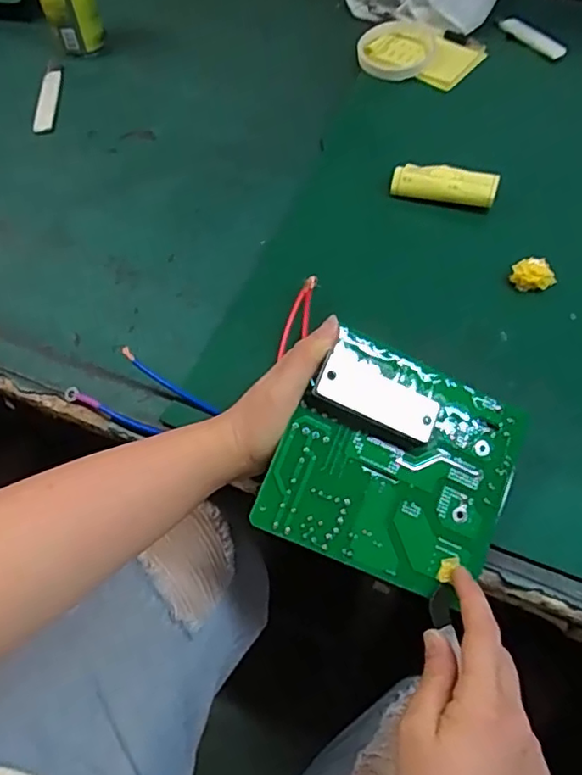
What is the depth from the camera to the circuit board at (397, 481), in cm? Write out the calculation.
Edge pixels: (286, 427), (499, 517)
Physical size across the view ≈ 14.8 cm
Apparent size = √((499 − 286)² + (517 − 427)²) = 231 px
Focal length ≈ 610 px
Depth = focal length × physical size ÷ apparent size = 610 × 14.8 ÷ 231 = 39.1 cm
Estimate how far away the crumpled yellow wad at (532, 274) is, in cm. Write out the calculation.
Edge pixels: (507, 276), (555, 276)
Physical size across the view ≈ 4.1 cm
Apparent size = 555 − 507 = 48 px
Depth = focal length × physical size ÷ apparent size = 610 × 4.1 ÷ 48 = 52.1 cm
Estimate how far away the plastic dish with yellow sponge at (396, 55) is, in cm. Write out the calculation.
Edge pixels: (356, 49), (435, 49)
Physical size across the view ≈ 9.3 cm
Apparent size = 435 − 356 = 79 px
Depth = focal length × physical size ÷ apparent size = 610 × 9.3 ÷ 79 = 71.8 cm
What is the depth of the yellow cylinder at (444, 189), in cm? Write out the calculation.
Edge pixels: (391, 177), (497, 191)
Physical size across the view ≈ 10.2 cm
Apparent size = √((497 − 391)² + (191 − 177)²) = 107 px
Depth = focal length × physical size ÷ apparent size = 610 × 10.2 ÷ 107 = 58.1 cm
